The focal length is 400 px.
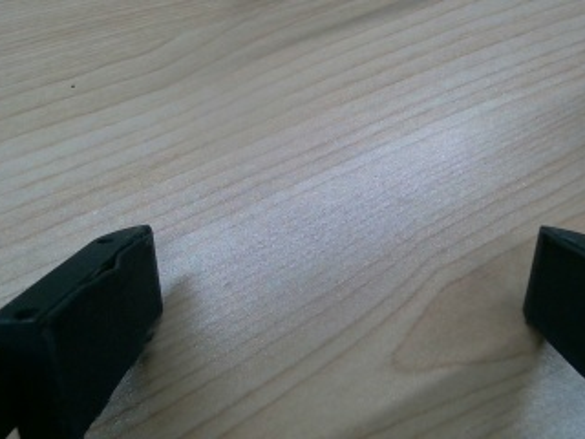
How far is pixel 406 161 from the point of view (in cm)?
11.8

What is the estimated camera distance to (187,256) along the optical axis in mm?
105

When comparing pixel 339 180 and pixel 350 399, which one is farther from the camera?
pixel 339 180

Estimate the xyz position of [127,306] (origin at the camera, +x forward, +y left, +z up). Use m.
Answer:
(0.075, 0.031, -0.016)

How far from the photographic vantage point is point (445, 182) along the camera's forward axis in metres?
0.12

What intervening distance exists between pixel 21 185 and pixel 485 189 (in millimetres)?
134

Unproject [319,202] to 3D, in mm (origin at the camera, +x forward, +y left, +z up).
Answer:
(112, -8, 5)

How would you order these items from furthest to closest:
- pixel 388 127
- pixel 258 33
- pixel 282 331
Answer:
pixel 258 33
pixel 388 127
pixel 282 331

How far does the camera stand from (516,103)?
12.8cm

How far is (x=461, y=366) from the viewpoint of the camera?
0.09 metres

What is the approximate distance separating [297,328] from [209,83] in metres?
0.09

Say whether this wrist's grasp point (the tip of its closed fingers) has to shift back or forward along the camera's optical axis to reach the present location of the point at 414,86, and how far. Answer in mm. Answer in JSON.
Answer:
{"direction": "forward", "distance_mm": 18}

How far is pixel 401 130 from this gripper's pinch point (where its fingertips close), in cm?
4.2

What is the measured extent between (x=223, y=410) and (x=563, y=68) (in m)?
0.15

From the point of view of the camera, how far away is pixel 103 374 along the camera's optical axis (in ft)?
0.23

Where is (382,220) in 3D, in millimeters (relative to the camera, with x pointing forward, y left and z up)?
(109, -25, 0)

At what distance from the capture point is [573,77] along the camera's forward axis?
132 mm

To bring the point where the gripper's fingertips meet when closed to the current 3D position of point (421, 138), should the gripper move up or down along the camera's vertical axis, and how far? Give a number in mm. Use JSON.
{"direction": "up", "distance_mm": 33}

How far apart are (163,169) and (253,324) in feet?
0.18

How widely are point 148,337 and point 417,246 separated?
0.236ft

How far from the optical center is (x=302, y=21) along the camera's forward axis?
0.482ft

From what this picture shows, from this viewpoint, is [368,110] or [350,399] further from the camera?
[368,110]

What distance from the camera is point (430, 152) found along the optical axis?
119 millimetres

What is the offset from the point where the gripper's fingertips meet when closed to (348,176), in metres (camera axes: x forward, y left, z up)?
(0.003, -0.004, 0.020)

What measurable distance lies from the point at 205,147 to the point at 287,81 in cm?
3.7

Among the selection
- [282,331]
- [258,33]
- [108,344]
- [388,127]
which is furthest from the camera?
[258,33]

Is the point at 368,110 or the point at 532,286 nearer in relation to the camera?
the point at 532,286
